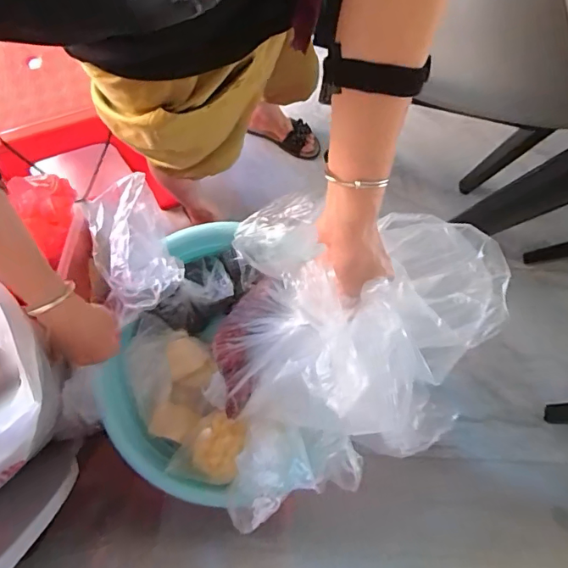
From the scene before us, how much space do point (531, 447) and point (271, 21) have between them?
148.6 cm

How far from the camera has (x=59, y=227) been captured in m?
0.646

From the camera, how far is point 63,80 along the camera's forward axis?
813 millimetres

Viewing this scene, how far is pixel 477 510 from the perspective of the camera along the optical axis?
1.459m

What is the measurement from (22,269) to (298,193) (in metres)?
0.361

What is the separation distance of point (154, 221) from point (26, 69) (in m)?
0.484

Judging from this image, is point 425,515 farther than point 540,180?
Yes

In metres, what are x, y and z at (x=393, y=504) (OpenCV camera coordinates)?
(0.301, 0.613, 1.476)

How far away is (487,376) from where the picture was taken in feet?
5.246

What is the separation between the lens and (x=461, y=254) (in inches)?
24.96

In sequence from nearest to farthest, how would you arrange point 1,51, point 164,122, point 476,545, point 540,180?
point 164,122 → point 1,51 → point 540,180 → point 476,545

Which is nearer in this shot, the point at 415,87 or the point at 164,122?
the point at 415,87

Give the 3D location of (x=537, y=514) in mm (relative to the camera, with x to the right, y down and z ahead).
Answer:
(664, 598, 1427)

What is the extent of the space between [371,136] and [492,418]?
1.415 meters

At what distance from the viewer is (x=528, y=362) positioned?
5.163 ft

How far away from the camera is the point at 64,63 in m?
0.815

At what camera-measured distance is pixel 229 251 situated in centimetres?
72.5

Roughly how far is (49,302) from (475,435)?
1410 millimetres

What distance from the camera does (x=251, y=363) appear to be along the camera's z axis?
609 mm

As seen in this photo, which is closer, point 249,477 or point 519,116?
point 249,477

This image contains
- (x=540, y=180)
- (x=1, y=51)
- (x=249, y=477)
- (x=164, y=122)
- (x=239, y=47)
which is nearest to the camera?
(x=239, y=47)

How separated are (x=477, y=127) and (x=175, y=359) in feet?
3.466

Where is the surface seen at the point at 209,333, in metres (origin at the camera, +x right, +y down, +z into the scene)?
(-0.120, 0.076, 0.765)
